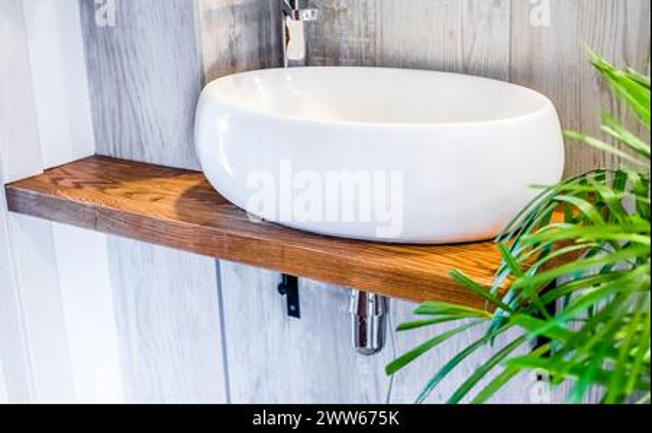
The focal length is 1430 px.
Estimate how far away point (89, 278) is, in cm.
236.4
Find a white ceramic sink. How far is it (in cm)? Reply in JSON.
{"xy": [378, 149], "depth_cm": 178.8}
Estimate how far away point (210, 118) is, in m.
1.94
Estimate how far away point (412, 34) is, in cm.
211.1
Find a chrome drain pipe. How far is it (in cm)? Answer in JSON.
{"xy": [368, 322], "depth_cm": 211.8}
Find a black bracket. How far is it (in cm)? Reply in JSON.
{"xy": [290, 294], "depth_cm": 225.6}
